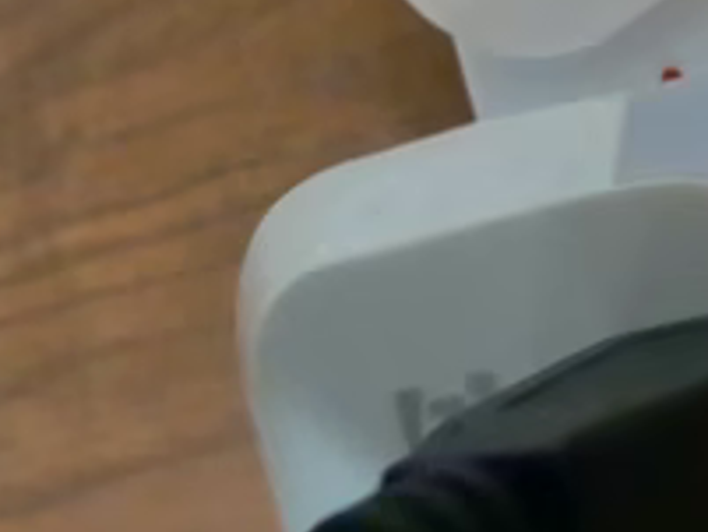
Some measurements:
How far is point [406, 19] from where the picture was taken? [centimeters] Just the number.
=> 14.9
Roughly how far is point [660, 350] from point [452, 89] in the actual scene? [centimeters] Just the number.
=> 9.0
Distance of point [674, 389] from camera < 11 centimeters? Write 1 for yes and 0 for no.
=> 1
